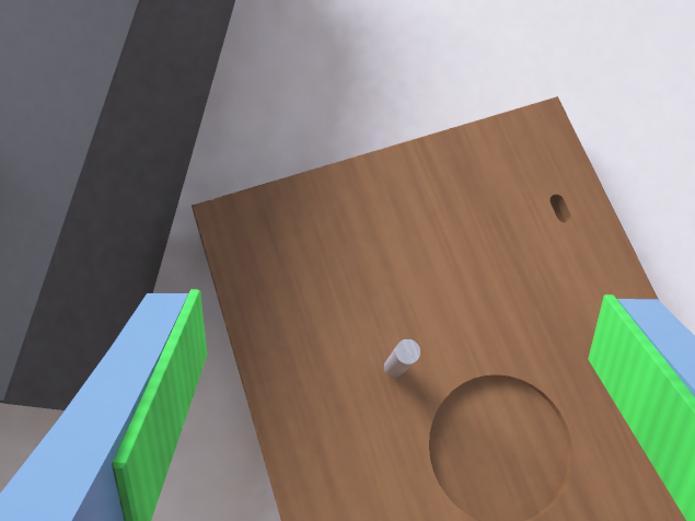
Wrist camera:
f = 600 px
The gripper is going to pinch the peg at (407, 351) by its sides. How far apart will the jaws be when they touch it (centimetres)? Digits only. 0.6
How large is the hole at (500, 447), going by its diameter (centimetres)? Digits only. 3.8
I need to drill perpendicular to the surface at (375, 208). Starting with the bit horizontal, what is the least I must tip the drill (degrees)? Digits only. 90
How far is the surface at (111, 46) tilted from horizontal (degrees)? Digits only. 0
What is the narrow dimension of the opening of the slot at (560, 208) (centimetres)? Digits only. 0.4
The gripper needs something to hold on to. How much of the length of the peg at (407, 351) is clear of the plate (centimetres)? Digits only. 3.1
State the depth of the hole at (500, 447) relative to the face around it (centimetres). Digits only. 0.3
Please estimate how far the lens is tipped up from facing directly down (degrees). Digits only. 17
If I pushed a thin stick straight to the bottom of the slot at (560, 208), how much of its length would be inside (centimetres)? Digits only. 0.5
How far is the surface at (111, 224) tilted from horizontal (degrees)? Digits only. 90
